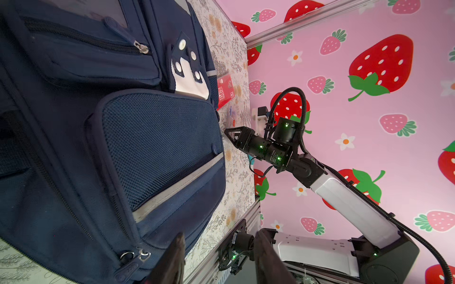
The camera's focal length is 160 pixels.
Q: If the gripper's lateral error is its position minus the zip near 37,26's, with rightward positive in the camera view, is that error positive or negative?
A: Positive.
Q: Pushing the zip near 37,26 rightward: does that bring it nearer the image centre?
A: Yes.
